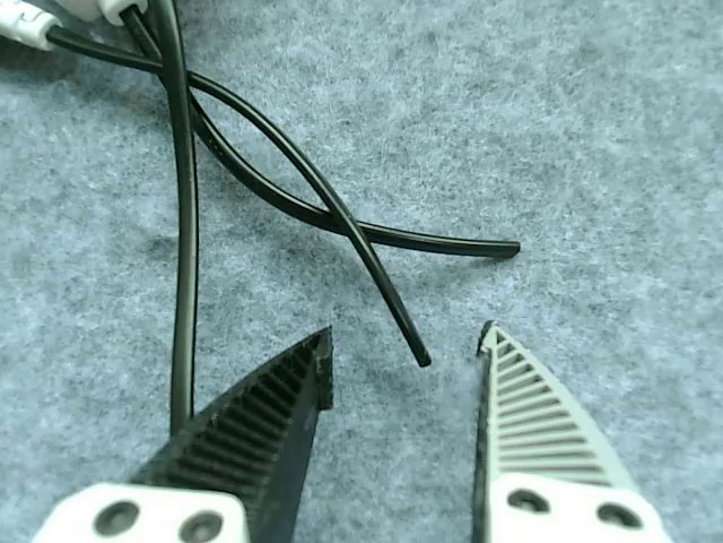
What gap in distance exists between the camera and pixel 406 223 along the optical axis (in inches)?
5.11

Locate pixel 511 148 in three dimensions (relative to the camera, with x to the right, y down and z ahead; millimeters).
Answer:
(38, -31, 129)

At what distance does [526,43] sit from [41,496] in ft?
0.548

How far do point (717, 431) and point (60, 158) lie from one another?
7.10 inches

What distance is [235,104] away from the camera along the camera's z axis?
0.123 metres

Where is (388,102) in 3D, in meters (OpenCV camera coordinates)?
(0.007, -0.043, 0.129)

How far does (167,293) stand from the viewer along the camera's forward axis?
131 mm

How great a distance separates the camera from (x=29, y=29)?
0.412 feet

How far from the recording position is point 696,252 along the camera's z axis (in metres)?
0.128

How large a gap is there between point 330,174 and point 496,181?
4.2 centimetres

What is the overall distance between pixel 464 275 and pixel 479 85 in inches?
1.89

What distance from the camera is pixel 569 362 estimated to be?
0.127 meters

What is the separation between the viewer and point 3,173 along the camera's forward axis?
0.436ft

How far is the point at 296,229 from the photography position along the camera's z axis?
0.131 m

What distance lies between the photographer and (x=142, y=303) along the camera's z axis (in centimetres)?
13.1

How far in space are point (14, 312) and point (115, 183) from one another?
0.137 feet

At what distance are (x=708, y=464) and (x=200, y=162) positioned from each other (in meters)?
0.149

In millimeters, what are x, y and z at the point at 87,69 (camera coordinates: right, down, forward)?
(-72, -53, 135)
